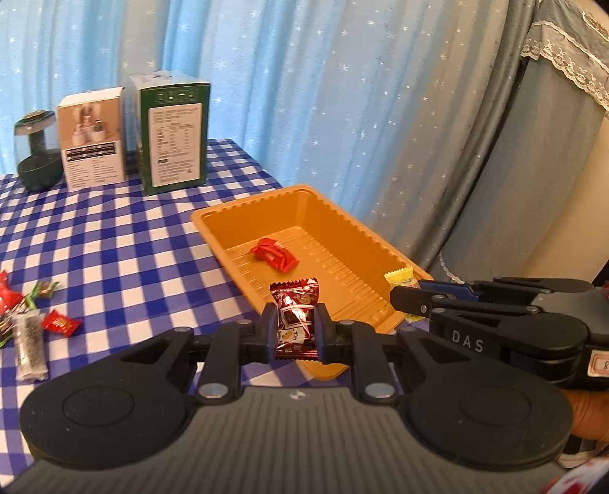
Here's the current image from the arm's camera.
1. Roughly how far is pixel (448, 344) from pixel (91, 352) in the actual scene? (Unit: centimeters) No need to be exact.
around 33 centimeters
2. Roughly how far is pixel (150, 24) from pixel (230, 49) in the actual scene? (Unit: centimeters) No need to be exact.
around 23 centimeters
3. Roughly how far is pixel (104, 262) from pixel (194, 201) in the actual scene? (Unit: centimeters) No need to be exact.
around 20 centimeters
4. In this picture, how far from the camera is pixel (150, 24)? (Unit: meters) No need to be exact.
around 0.46 meters
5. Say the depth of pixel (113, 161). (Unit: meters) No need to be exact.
around 0.46 meters
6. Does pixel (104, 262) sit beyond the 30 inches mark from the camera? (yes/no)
no
